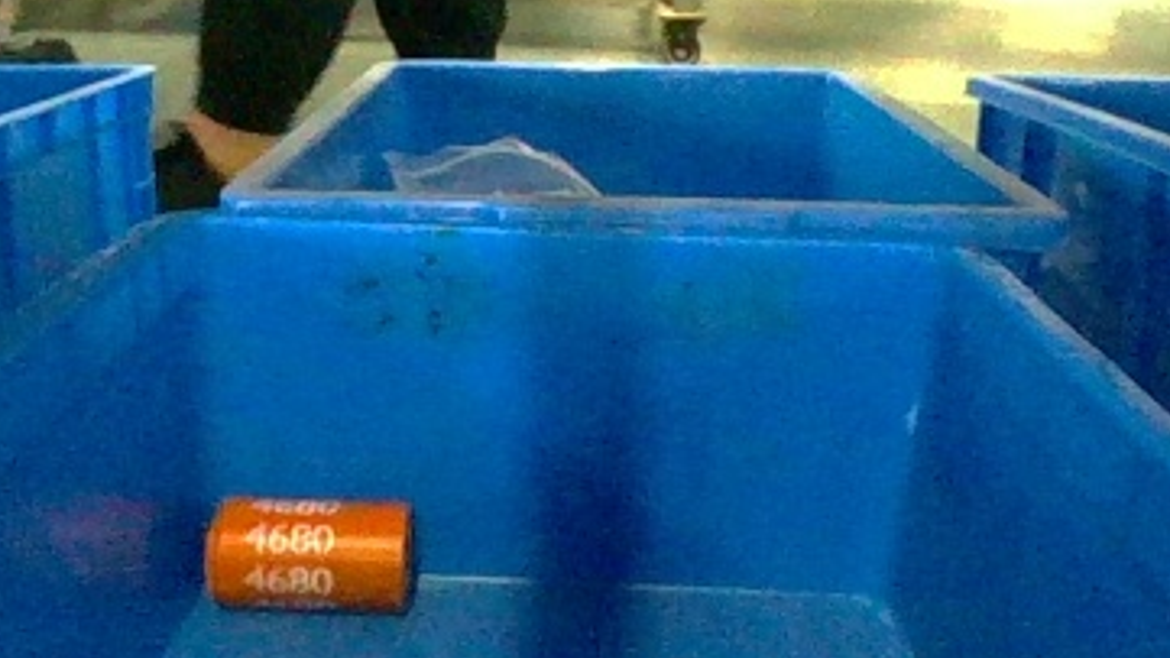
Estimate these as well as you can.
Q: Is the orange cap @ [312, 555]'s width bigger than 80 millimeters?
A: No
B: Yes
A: A
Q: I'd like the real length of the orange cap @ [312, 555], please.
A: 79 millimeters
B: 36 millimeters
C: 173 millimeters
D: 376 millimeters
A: A
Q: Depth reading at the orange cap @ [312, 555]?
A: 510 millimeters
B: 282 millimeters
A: A
